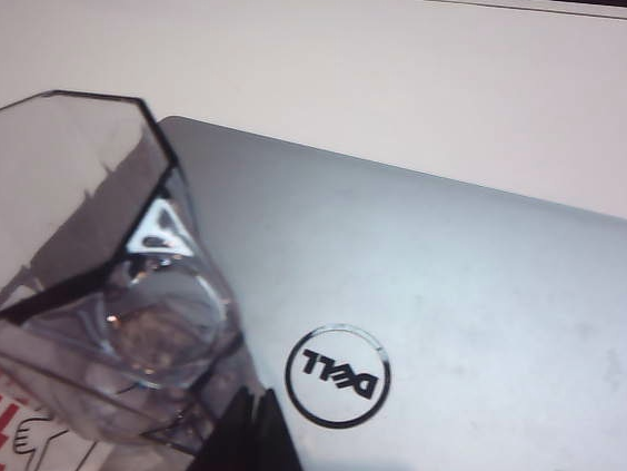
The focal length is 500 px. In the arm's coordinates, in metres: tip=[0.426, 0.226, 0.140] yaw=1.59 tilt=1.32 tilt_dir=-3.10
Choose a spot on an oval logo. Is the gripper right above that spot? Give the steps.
Oval logo: at (338, 374)
Going straight down, the gripper lands: below the picture
Error right in the picture ≈ 0.012 m
Error up in the picture ≈ 0.050 m
Picture right, in the arm's axes = (cos(yaw), sin(yaw)) = (cos(1.59), sin(1.59)) = (-0.019, 1.000)
Picture up, in the arm's axes = (-sin(yaw), cos(yaw)) = (-1.000, -0.019)
Move = error right × picture right + error up × picture up = 0.012 × (-0.019, 1.000) + 0.050 × (-1.000, -0.019) = (-0.050, 0.011) m
New position = tip + move = (0.426, 0.226) + (-0.050, 0.011) = (0.376, 0.237) m
Distance to move = √((-0.050)² + 0.011²) = 0.051 m
Lined up (within 0.02 m)? 0.051 ≥ 0.02, so no
